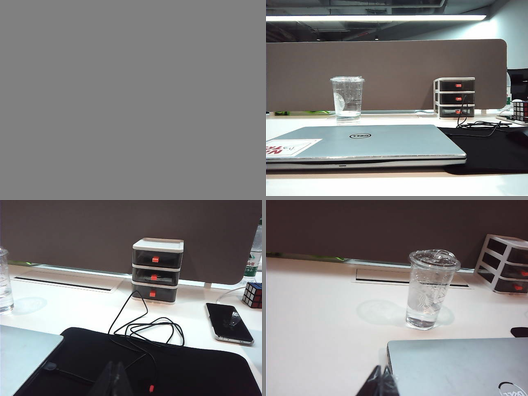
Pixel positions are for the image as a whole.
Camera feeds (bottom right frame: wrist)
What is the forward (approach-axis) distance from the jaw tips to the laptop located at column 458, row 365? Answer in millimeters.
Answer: 137
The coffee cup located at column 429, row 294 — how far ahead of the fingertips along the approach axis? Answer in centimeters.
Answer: 23.6
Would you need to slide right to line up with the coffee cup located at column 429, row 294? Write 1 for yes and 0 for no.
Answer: 1
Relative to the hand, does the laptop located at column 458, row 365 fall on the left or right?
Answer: right
